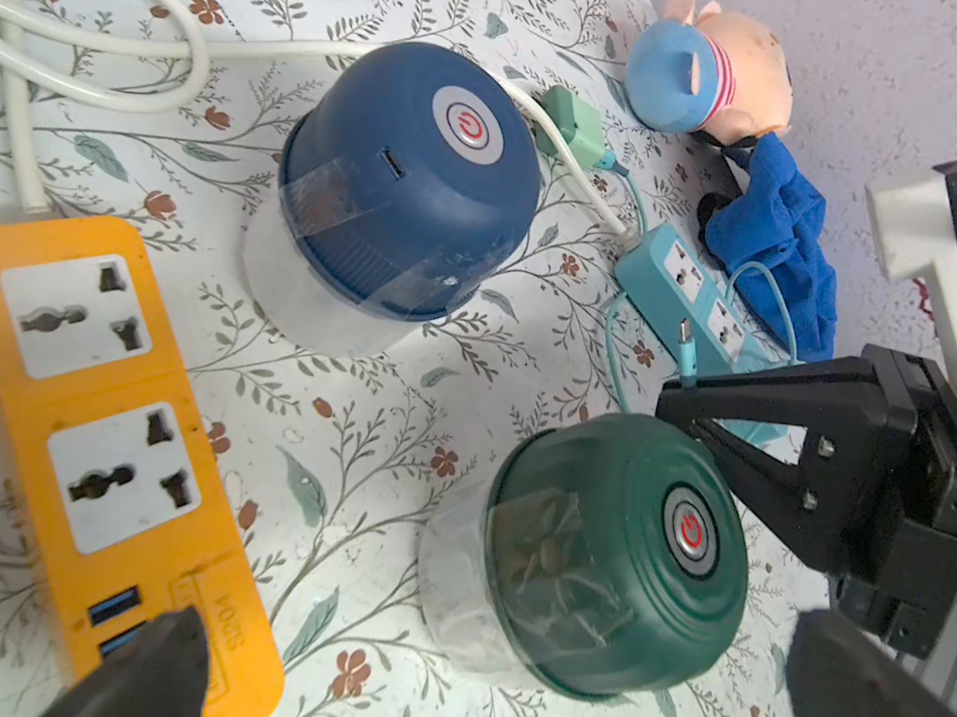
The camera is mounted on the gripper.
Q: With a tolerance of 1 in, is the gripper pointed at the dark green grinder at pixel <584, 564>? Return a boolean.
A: false
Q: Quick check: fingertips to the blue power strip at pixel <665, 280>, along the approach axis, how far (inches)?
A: 12 in
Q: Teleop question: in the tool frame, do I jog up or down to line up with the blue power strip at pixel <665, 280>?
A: down
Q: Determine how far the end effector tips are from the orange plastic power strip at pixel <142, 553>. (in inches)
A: 5 in
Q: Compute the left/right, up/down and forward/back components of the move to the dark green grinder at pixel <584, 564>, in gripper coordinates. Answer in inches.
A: right by 1 in; down by 3 in; forward by 3 in
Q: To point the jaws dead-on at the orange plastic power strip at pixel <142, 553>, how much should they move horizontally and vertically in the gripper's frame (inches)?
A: left by 4 in; down by 2 in
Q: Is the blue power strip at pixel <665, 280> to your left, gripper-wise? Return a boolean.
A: false
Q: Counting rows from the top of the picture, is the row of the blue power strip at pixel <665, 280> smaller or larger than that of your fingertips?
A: smaller
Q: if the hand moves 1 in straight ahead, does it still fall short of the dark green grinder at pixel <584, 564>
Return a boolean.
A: true
